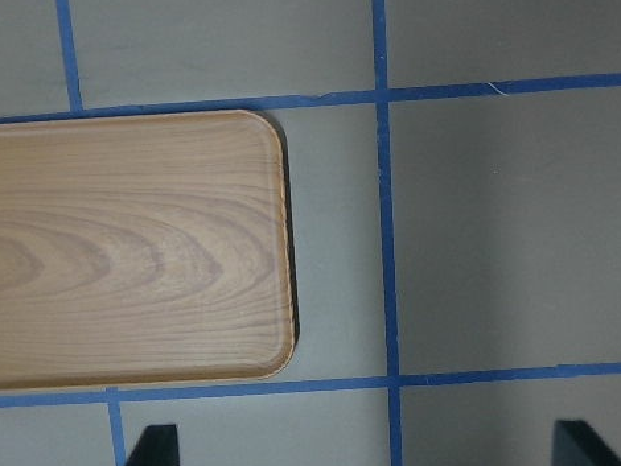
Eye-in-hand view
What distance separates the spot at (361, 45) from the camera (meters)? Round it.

0.47m

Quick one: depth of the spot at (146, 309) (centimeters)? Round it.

52cm

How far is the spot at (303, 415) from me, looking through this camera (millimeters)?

533mm

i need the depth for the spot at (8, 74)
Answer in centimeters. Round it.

48cm

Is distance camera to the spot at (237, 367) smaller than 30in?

yes

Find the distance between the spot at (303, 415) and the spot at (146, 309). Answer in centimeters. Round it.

16cm

